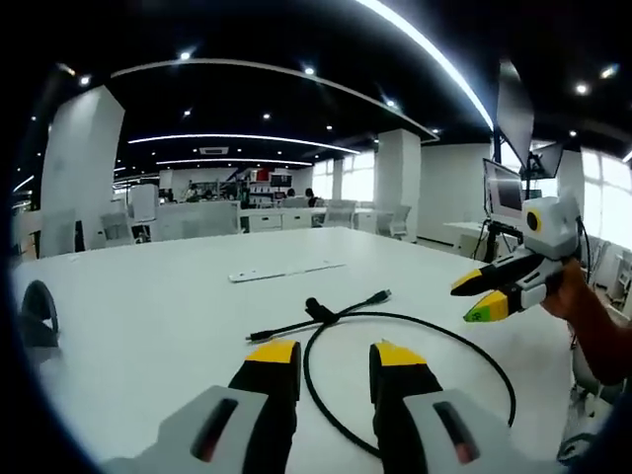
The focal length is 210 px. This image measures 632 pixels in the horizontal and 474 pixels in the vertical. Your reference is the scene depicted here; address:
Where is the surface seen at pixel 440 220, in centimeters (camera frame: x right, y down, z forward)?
(284.8, -57.2, 479.9)

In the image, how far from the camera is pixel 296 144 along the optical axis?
5.668 metres

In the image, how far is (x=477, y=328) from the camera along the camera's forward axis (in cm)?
25.1

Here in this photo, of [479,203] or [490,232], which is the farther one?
[479,203]

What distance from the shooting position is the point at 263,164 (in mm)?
5787

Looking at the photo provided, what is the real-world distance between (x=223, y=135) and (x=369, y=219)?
3954mm

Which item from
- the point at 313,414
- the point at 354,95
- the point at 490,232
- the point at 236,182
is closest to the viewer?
the point at 313,414

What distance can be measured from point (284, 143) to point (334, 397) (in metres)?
6.392

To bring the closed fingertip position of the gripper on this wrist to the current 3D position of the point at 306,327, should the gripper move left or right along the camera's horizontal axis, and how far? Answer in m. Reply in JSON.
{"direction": "left", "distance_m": 0.031}

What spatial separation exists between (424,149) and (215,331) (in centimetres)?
615.2

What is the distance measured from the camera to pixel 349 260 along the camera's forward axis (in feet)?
2.010

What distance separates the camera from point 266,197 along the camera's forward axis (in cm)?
538.3

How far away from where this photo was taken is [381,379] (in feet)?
0.235

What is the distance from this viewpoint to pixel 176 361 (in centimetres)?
16.5

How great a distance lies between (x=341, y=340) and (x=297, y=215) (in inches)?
95.91

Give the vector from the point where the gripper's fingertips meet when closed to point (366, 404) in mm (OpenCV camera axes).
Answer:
(37, 101, 26)

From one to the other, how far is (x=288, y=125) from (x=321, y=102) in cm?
136.7

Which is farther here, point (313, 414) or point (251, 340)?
point (251, 340)

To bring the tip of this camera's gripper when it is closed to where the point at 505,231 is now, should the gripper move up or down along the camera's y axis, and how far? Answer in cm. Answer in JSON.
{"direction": "up", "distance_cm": 9.1}

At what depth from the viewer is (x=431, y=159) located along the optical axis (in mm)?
4865

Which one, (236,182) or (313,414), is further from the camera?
(236,182)

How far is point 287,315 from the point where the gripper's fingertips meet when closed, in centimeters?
20.5

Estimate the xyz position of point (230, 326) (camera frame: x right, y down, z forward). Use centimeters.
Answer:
(-14.4, 12.1, 26.0)

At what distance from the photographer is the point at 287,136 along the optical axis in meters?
4.876

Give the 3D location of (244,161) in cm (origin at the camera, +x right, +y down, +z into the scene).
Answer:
(-275.2, -261.9, 593.0)

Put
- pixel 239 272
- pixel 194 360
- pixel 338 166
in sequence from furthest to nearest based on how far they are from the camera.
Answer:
1. pixel 338 166
2. pixel 239 272
3. pixel 194 360

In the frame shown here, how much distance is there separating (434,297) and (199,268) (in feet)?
1.858
